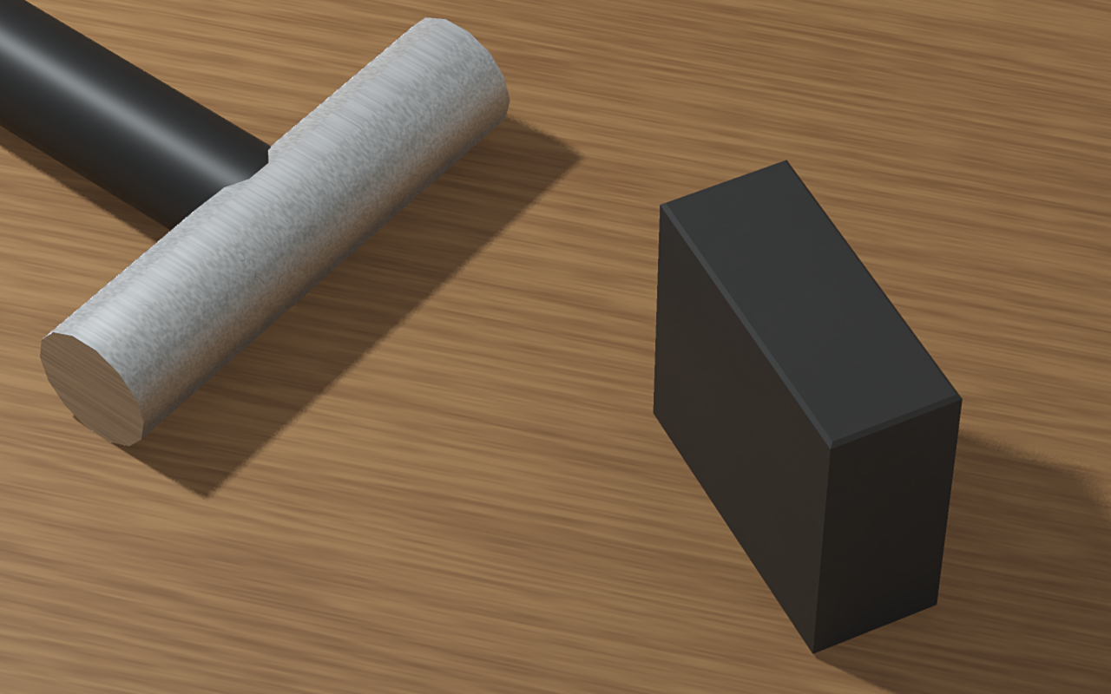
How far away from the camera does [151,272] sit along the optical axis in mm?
737

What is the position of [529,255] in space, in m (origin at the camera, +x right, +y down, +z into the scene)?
(-0.005, -0.018, 0.776)

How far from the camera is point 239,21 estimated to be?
82.1 cm

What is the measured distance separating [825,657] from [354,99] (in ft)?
0.495

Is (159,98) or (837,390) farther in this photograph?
(159,98)

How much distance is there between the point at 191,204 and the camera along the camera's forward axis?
759 millimetres

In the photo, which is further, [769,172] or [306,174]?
[306,174]

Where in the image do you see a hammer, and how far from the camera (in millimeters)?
[226, 198], 751 millimeters

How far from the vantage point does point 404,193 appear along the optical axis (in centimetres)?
76.9

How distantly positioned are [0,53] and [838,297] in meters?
0.194

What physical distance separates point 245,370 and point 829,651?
0.428 ft

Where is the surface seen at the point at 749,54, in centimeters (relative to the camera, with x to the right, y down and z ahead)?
(4.1, -6.2, 81.5)

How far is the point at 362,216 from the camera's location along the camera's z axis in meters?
0.761

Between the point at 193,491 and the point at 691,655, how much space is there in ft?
0.333

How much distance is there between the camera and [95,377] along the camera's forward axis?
73.1 cm

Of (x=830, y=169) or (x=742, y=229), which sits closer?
(x=742, y=229)

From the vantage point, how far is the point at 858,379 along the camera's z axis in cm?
67.5

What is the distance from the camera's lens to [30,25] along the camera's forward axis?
2.570ft
